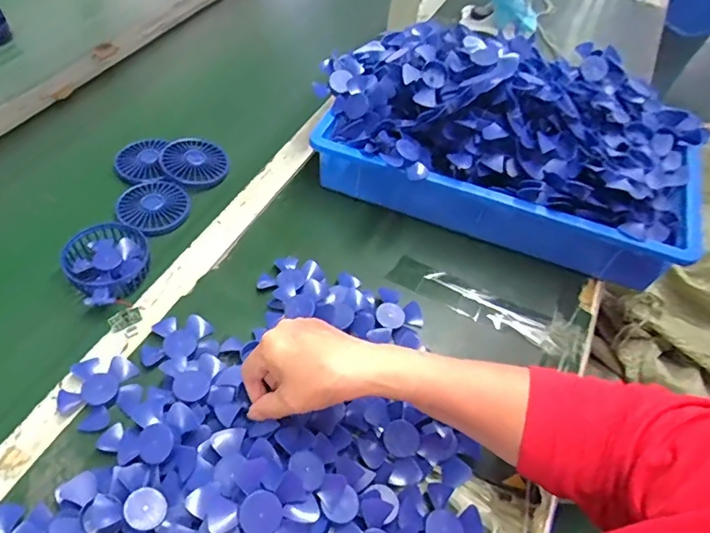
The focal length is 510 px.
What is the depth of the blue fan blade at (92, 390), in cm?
47.5
